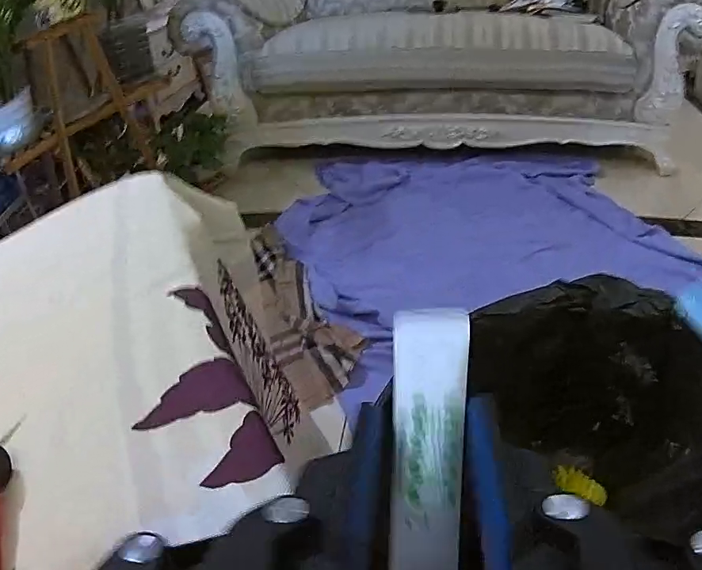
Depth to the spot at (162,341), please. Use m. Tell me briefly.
The spot at (162,341) has a depth from the camera of 0.21 meters.
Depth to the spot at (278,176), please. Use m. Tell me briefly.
The spot at (278,176) has a depth from the camera of 1.68 meters.
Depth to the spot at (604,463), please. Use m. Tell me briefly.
The spot at (604,463) has a depth from the camera of 0.32 meters.
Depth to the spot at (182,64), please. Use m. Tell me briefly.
The spot at (182,64) has a depth from the camera of 2.44 meters.
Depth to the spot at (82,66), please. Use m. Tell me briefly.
The spot at (82,66) has a depth from the camera of 1.22 meters.
